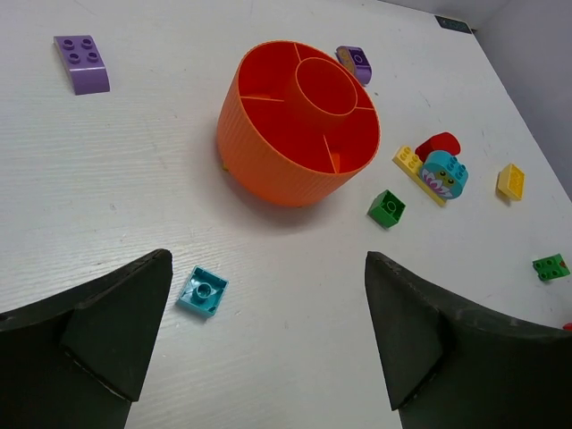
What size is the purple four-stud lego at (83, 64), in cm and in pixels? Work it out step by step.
Physical span ≈ 5.6 cm
Edge pixels: (71, 35), (95, 92)
Span in pixels = √((95 - 71)² + (92 - 35)²) = 62 px
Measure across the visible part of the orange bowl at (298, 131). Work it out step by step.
Physical span ≈ 14.2 cm
Edge pixels: (236, 179), (345, 70)
Span in pixels = √((345 - 236)² + (179 - 70)²) = 154 px
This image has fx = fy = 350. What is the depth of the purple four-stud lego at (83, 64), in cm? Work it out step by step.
Depth = focal length · physical span / span in pixels = 350 · 5.6 / 62 = 31.6 cm
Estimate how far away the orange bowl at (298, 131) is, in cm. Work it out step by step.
Depth = focal length · physical span / span in pixels = 350 · 14.2 / 154 = 32.3 cm
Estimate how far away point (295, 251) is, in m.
0.366
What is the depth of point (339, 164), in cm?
39.8
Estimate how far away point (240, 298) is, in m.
0.323
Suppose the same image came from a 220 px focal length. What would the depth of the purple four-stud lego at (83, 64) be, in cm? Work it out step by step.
Depth = focal length · physical span / span in pixels = 220 · 5.6 / 62 = 19.9 cm
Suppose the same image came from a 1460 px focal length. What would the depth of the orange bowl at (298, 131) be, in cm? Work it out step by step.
Depth = focal length · physical span / span in pixels = 1460 · 14.2 / 154 = 134.6 cm
